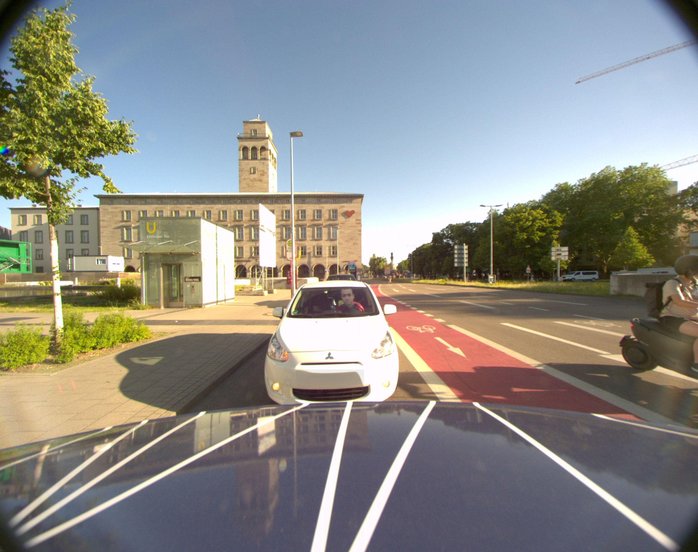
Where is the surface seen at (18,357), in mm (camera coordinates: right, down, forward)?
(-5435, 1285, 4012)

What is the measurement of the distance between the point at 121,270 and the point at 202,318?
53.1 m

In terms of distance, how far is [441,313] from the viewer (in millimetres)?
10236

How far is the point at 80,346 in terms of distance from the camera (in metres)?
4.73

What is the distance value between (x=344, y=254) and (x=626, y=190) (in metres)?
62.2

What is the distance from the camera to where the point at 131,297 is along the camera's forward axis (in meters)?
14.2

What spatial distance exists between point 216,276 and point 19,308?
8558mm

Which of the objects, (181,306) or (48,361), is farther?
(181,306)

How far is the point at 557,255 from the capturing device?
3112 centimetres

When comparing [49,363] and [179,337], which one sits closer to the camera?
[49,363]

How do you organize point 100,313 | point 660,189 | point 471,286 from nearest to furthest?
point 100,313 → point 471,286 → point 660,189

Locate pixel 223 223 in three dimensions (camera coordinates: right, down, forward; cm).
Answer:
(-2864, -1257, 5543)

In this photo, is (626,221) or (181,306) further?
(626,221)

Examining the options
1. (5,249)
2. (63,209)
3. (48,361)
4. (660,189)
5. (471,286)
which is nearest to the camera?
(48,361)

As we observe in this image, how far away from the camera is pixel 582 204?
57679 millimetres

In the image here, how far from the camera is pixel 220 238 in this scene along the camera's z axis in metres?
13.1

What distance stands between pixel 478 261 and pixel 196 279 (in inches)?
2234

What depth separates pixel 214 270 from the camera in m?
14.0

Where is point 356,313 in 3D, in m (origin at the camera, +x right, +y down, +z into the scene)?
(0.12, 0.64, 4.48)

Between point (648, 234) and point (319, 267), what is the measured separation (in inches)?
2786

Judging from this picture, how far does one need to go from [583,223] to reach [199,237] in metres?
71.0

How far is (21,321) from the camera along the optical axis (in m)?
8.60

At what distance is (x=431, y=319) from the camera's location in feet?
29.3
